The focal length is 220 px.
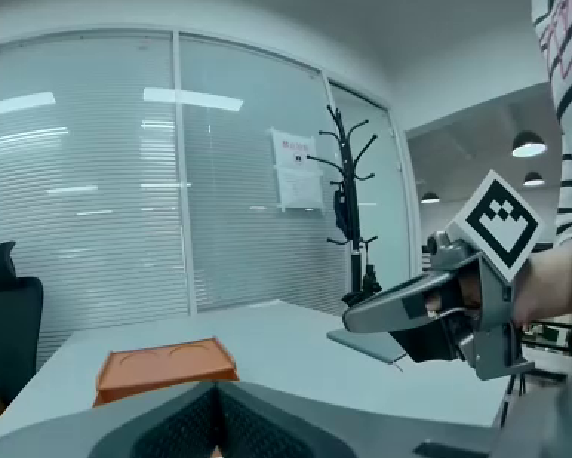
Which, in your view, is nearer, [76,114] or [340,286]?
[76,114]

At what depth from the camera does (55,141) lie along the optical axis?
654 millimetres

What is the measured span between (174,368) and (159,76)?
1.369 metres

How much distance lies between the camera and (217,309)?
1.009m

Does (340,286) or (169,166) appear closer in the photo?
(169,166)

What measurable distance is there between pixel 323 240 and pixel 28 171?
1.645m

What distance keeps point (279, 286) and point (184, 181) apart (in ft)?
2.474

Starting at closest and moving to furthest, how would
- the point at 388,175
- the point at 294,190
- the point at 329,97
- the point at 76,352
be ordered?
the point at 76,352 < the point at 294,190 < the point at 329,97 < the point at 388,175

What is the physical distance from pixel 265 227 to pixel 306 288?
45.0 centimetres

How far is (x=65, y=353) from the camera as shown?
0.391 meters

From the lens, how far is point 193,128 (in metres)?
1.074

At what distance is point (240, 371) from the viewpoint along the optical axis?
0.431m

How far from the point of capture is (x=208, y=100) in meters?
1.150

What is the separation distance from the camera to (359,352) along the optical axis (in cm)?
53.4

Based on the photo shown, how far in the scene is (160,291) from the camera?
33.53 inches

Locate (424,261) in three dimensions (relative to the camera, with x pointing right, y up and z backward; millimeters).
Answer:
(1498, -294, -2369)

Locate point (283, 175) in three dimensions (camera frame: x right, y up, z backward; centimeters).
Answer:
(-0.7, 31.4, -135.5)

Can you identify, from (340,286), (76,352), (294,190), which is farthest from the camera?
(340,286)

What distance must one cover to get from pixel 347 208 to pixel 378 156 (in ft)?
3.893

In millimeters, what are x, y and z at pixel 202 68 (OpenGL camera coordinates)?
(-422, 970, -1163)

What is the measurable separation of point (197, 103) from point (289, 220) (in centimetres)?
83.1

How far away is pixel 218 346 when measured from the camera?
0.410 metres

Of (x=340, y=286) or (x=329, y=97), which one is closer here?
(x=340, y=286)
